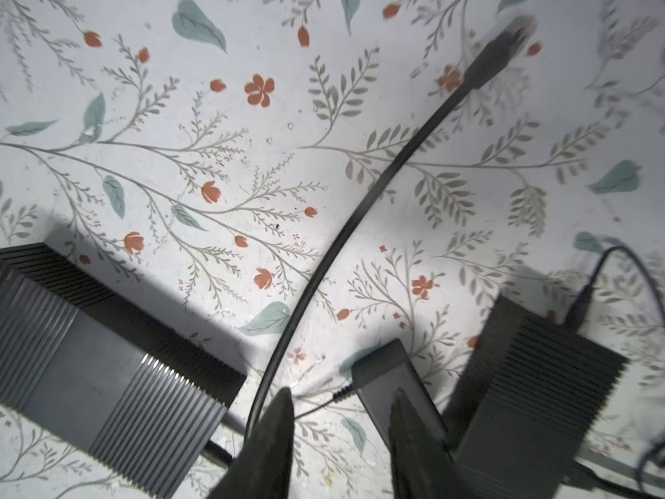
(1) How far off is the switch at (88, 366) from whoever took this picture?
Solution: roughly 0.151 meters
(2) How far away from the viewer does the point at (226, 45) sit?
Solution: roughly 0.155 meters
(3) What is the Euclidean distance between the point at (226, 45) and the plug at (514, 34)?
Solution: roughly 0.162 meters
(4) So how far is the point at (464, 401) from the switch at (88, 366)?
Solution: roughly 0.207 meters
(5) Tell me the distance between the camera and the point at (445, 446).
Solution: roughly 0.165 meters
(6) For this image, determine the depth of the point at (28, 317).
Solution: roughly 0.147 meters
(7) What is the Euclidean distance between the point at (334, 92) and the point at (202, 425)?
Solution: roughly 0.184 meters
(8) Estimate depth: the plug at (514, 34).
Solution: roughly 0.152 meters
